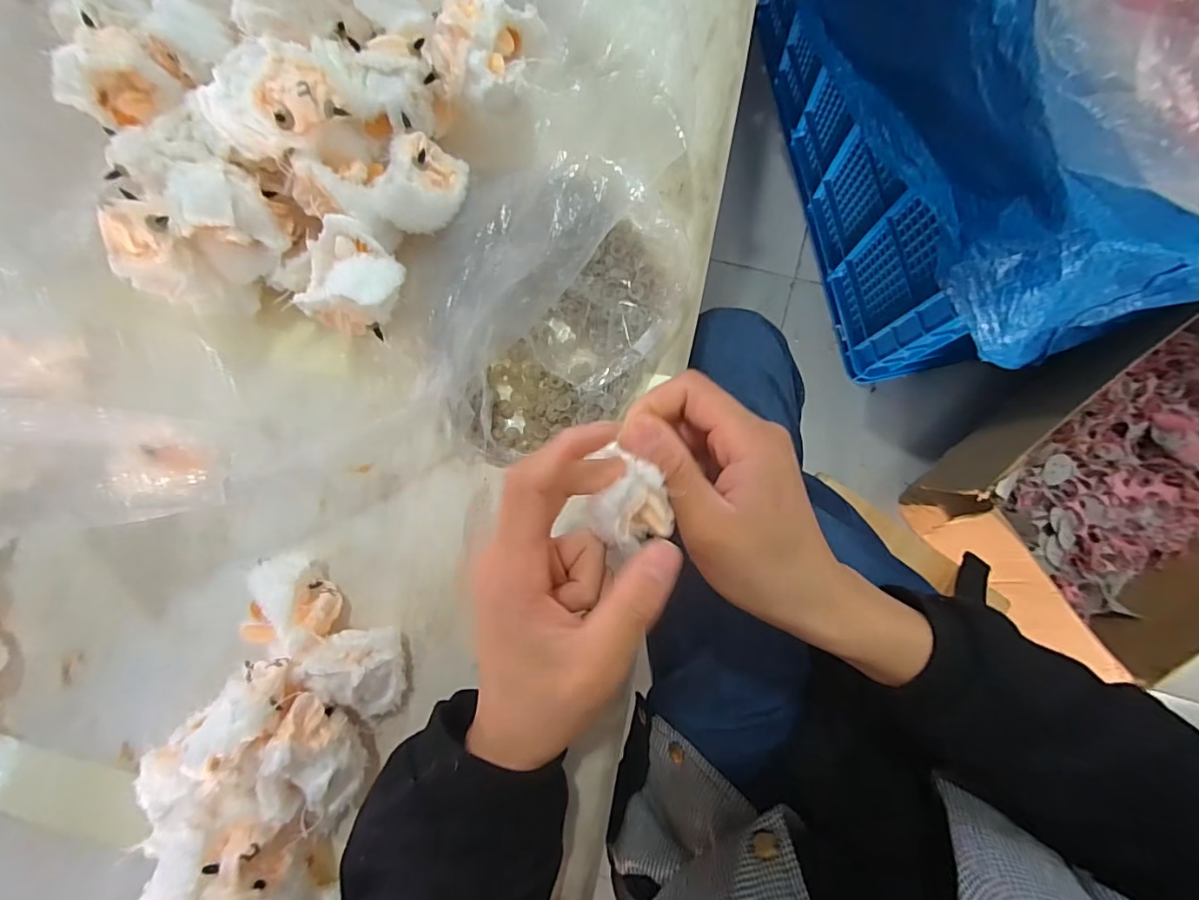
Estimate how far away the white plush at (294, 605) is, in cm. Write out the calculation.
Edges: (248, 606), (349, 606)
True size ≈ 5.9 cm
Size in pixels = 349 − 248 = 101 px
Focal length ≈ 510 px
Depth = focal length × true size / size in pixels = 510 × 5.9 / 101 = 29.8 cm
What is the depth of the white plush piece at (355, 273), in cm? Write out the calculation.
Edges: (370, 225), (331, 326)
True size ≈ 5.9 cm
Size in pixels = √((370 − 331)² + (326 − 225)²) = 108 px
Depth = focal length × true size / size in pixels = 510 × 5.9 / 108 = 27.9 cm
